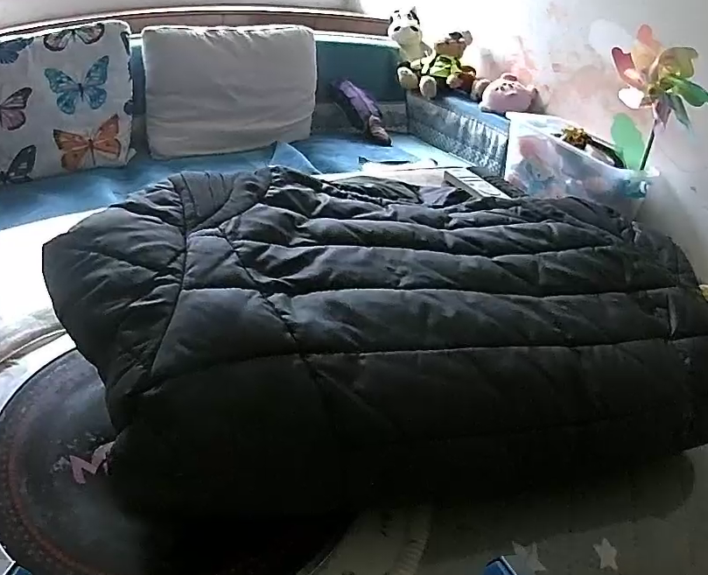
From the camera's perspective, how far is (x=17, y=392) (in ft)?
1.090

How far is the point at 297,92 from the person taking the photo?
87.71 inches

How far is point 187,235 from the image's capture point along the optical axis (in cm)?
32.3

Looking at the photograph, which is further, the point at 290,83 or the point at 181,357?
the point at 290,83

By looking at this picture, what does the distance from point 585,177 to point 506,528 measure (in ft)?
5.502

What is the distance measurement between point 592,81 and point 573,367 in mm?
2115

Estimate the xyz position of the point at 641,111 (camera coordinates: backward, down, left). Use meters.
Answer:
(-1.616, -0.645, -1.007)

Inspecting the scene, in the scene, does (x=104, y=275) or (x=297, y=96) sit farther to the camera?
(x=297, y=96)

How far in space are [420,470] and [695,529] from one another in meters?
0.295

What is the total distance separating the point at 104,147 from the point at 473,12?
75.56 inches

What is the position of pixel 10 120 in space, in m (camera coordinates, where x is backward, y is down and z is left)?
(-1.667, -0.697, 1.226)

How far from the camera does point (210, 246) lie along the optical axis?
1.023ft

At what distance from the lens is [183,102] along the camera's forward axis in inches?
77.73

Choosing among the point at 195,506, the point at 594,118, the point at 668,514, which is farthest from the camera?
the point at 594,118

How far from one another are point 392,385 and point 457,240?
164mm

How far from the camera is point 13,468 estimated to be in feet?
0.900

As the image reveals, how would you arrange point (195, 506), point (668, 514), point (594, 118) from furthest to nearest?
point (594, 118)
point (668, 514)
point (195, 506)

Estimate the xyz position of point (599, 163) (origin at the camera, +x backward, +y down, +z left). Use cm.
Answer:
(-167.7, -44.9, -83.8)

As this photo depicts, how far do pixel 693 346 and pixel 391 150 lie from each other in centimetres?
206.4

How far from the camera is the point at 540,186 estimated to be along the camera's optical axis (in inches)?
76.42

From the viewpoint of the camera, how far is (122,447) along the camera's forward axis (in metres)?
0.228

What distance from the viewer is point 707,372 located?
36.8 centimetres

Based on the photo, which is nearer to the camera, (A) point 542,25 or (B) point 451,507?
(B) point 451,507
